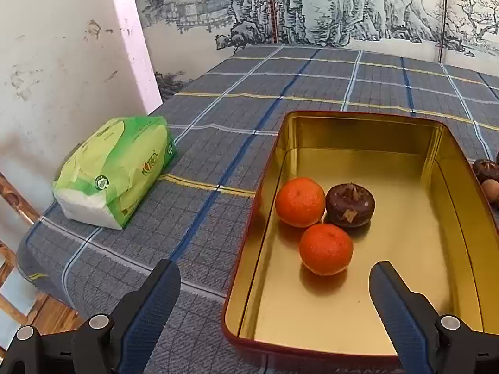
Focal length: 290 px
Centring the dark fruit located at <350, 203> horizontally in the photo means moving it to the left.
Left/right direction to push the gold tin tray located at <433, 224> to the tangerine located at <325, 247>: left.
